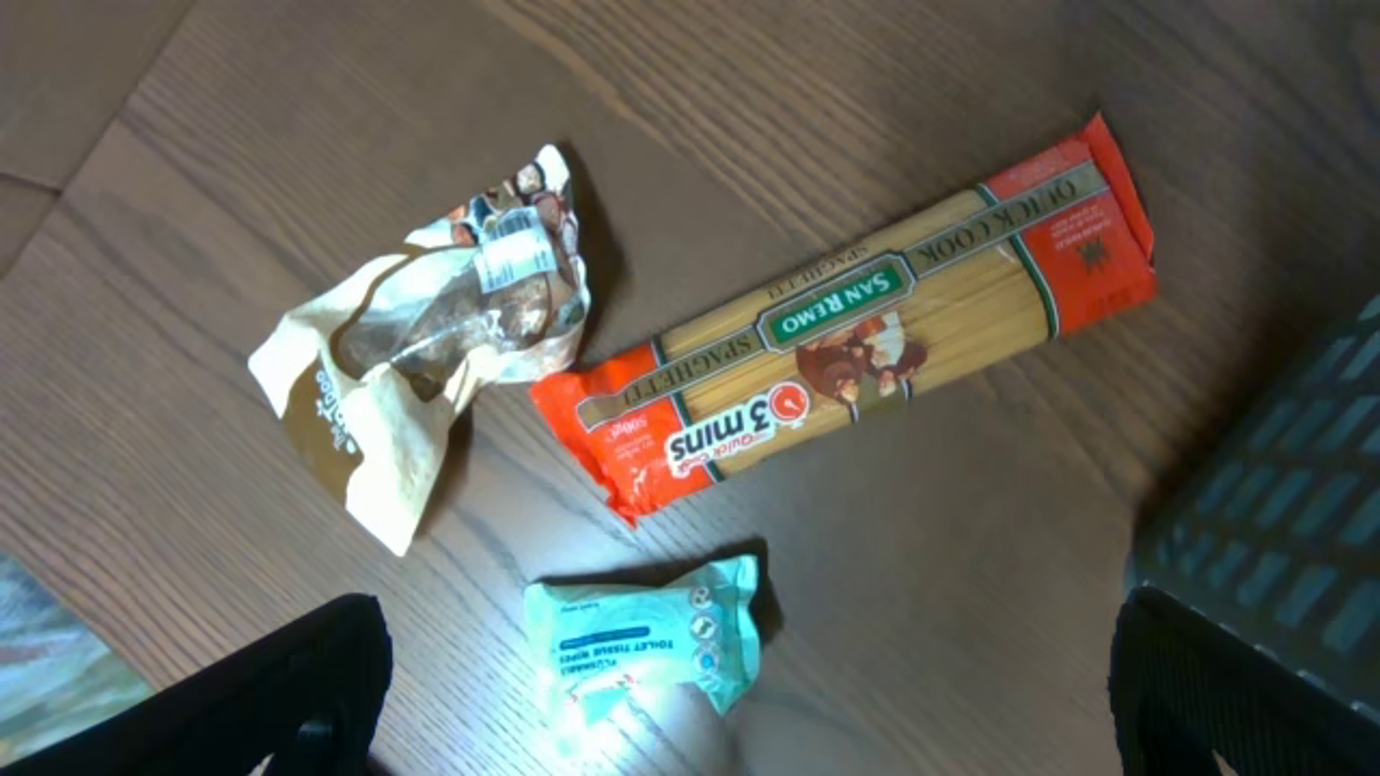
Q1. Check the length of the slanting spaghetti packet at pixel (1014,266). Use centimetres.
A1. 30.2

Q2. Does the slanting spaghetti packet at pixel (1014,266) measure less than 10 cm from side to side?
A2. yes

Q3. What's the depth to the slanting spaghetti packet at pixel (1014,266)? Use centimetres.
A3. 33.5

